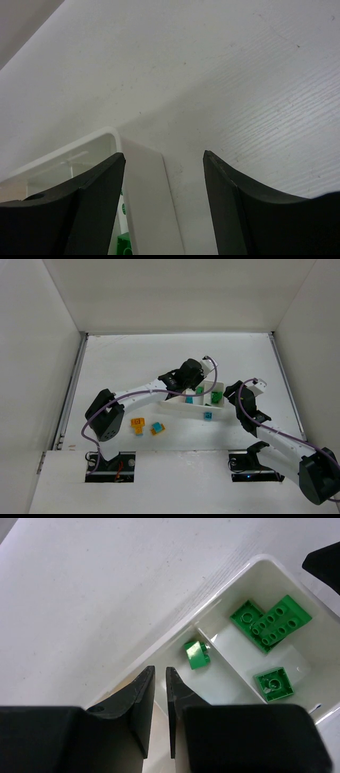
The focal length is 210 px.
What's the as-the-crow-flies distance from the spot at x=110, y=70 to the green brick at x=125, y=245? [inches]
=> 10 inches
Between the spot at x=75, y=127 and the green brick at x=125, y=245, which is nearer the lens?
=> the green brick at x=125, y=245
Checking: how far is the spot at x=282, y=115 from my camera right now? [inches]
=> 8 inches
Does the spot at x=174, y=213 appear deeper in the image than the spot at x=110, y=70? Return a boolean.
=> false
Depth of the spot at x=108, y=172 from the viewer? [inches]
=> 4 inches
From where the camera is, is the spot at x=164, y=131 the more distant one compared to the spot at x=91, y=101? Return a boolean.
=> false
